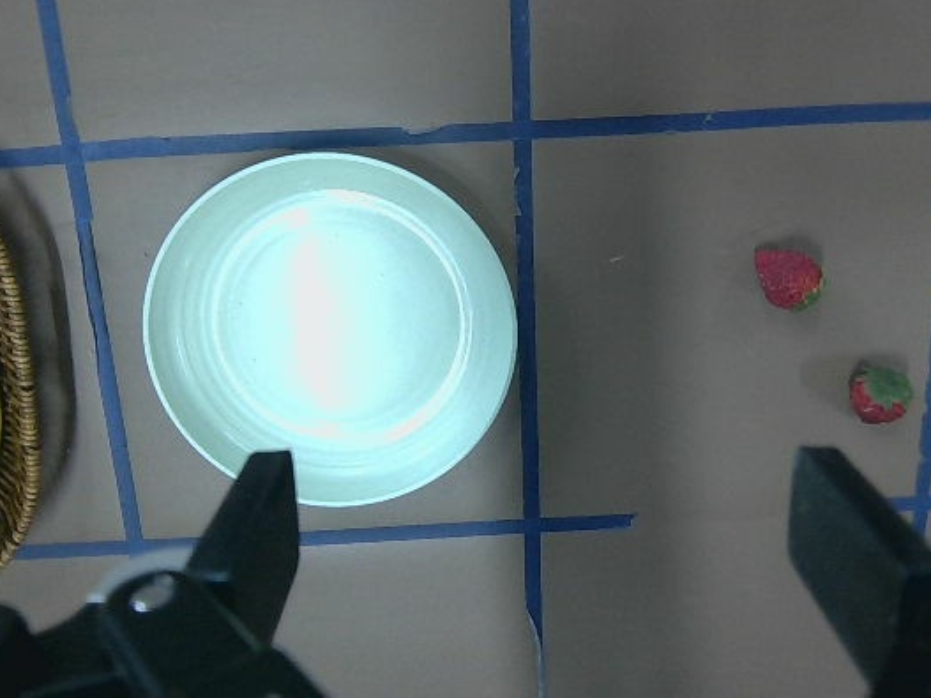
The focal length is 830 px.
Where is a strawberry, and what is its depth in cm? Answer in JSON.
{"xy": [792, 281], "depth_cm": 43.9}
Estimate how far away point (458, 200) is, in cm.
44.9
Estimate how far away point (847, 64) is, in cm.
43.7
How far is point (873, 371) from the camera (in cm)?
47.0
